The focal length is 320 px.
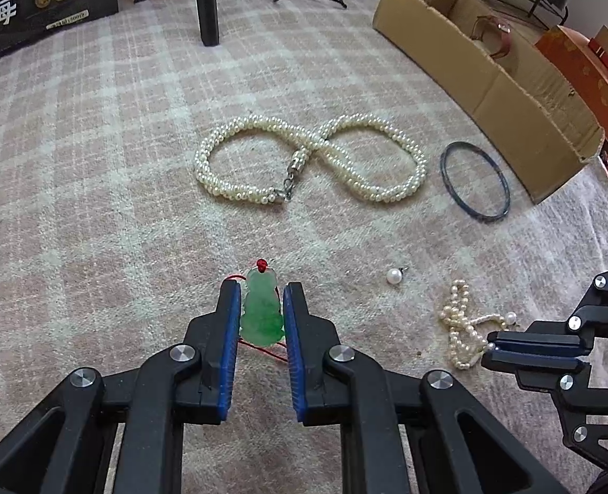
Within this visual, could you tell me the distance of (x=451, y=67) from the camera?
238 millimetres

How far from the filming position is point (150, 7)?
0.235 m

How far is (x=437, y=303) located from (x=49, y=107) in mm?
296

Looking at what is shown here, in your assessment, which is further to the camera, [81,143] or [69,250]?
[81,143]

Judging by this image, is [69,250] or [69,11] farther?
[69,11]

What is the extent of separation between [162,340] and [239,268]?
5.2 cm

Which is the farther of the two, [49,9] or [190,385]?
[49,9]

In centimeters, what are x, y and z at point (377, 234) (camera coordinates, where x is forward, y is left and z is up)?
(18.5, -4.3, 0.7)

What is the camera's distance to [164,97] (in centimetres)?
19.1

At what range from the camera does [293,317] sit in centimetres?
10.2

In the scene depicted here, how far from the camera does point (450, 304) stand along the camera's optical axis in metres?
0.180

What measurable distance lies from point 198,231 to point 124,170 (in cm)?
6.1

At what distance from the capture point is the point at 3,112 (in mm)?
155

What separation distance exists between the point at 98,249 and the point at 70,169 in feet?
0.197

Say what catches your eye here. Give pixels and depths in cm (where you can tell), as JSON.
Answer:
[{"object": "loose pearl", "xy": [394, 277], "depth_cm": 17.3}, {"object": "cardboard box", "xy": [485, 88], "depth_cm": 22.0}, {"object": "checked blanket", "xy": [22, 193], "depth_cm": 14.1}, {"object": "big pearl necklace", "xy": [339, 159]}, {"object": "dark bangle", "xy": [475, 181]}, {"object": "green jade pendant", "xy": [261, 315], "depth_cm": 12.1}]

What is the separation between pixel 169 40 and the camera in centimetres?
21.7

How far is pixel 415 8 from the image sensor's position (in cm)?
22.5

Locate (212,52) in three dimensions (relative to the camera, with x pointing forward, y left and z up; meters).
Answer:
(0.218, 0.070, 0.155)
